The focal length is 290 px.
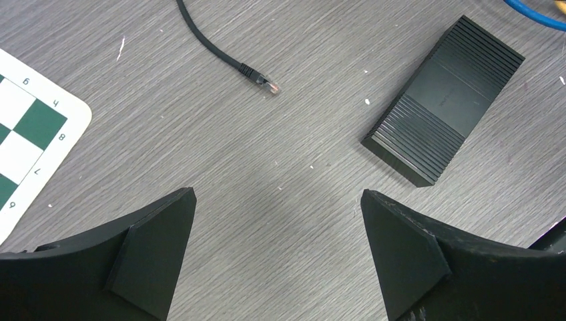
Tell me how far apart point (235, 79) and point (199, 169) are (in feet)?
0.29

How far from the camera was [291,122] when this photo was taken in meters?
0.27

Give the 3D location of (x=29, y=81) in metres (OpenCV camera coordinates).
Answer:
(-0.241, -0.075, 0.271)

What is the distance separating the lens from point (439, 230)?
90 millimetres

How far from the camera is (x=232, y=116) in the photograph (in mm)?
268

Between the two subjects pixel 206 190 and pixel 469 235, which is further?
pixel 206 190

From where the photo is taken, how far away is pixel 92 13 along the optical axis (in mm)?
279

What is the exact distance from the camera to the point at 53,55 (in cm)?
27.5

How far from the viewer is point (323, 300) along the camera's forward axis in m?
0.25

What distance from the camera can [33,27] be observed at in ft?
0.91

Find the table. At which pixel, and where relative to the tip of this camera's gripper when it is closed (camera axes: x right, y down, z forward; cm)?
(280, 148), offset (0.1, -3.0, 11.5)

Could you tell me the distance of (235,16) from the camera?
279 mm

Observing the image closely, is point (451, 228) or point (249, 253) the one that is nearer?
point (451, 228)

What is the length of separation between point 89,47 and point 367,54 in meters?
0.27

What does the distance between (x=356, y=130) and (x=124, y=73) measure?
225mm

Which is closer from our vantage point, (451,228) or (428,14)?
(451,228)

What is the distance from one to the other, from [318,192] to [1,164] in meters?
0.29

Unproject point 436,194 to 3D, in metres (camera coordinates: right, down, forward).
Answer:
(0.139, 0.030, 0.260)
